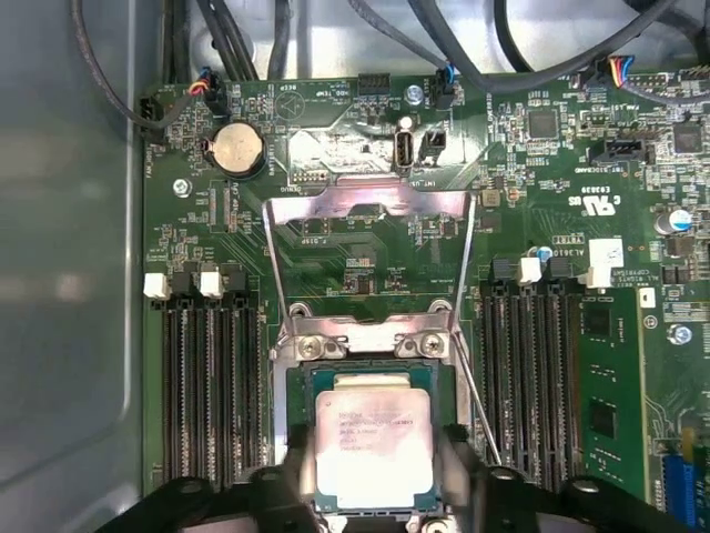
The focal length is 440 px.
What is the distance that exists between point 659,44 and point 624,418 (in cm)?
15.9

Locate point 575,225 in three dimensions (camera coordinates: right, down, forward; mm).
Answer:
(88, -18, 173)

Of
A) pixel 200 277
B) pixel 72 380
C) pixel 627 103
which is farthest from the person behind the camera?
pixel 627 103

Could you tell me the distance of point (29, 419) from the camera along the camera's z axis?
4.63 inches

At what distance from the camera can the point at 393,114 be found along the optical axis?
0.583 ft

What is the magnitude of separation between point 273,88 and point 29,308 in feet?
0.388

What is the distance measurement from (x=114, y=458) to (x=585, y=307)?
0.178 meters

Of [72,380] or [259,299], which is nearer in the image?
[72,380]

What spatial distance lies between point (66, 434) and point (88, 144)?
9.3 cm

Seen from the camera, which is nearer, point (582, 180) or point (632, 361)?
point (632, 361)

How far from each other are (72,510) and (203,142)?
132mm

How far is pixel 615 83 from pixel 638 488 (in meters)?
0.140

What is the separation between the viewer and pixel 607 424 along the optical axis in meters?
0.149

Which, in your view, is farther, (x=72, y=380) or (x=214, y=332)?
(x=214, y=332)

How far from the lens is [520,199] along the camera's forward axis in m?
0.175

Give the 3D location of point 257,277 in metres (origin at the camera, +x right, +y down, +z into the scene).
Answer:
(-0.037, 0.002, 0.174)

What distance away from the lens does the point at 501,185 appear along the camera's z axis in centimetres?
17.4

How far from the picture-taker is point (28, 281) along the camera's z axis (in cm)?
11.9

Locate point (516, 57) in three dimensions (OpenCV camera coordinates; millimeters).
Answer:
(68, -89, 182)

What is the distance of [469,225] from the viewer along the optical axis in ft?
0.571

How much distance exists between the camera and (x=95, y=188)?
5.93 inches

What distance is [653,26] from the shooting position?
18.6cm

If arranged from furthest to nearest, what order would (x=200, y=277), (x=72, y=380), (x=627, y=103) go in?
(x=627, y=103) → (x=200, y=277) → (x=72, y=380)
